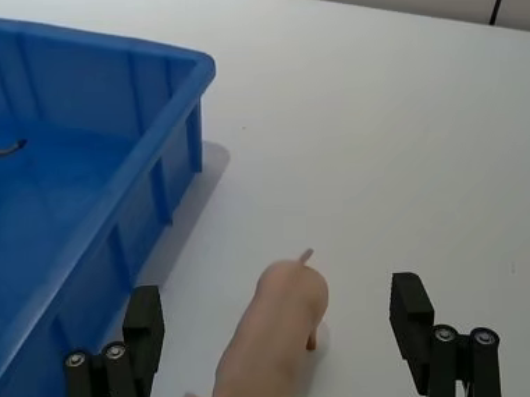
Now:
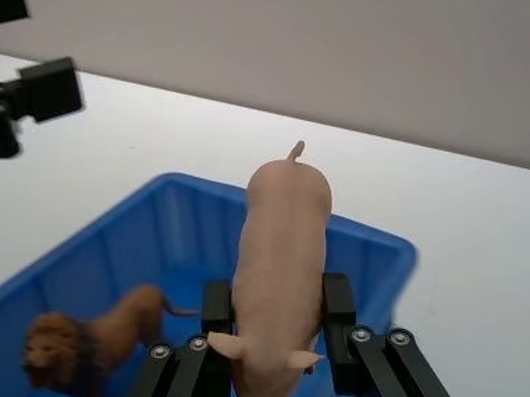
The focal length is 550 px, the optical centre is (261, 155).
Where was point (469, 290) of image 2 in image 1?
[275, 106]
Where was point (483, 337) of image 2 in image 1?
[286, 143]
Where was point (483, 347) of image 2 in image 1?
[285, 150]
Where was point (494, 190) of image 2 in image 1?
[303, 21]
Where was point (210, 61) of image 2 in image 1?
out of view
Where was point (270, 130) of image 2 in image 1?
out of view
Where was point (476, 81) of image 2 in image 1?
out of view
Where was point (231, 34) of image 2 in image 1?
out of view
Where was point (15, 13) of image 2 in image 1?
out of view
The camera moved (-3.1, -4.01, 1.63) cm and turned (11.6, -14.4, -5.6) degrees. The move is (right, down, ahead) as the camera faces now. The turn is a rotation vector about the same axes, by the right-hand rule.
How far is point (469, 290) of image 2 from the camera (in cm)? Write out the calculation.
In image 1: (275, 106)
Lens distortion: small
Without the rotation = (275, 106) rotated by (-11.6, 14.4, 5.6) degrees = (417, 227)
Disparity in y = 227 - 290 = -63 px
Pixels from centre = 227 - 155 = 72 px
Depth = (focal length * move down - pixels from centre * move ahead) / disparity = (550 * (-4.01) - 72 * 1.63) / (-63) = (-2205.5 - 117.36) / (-63) = -2322.86 / (-63) = 36.9 cm
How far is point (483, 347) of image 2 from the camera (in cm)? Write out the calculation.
In image 1: (285, 150)
Lens distortion: small
Without the rotation = (285, 150) rotated by (-11.6, 14.4, 5.6) degrees = (425, 275)
Disparity in y = 275 - 347 = -72 px
Pixels from centre = 275 - 155 = 120 px
Depth = (focal length * move down - pixels from centre * move ahead) / disparity = (550 * (-4.01) - 120 * 1.63) / (-72) = (-2205.5 - 195.6) / (-72) = -2401.1 / (-72) = 33.3 cm
